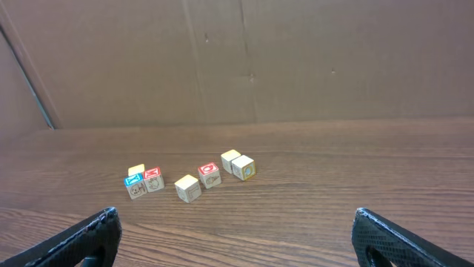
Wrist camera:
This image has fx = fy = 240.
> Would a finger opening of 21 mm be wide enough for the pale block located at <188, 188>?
no
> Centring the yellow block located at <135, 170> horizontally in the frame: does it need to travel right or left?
right
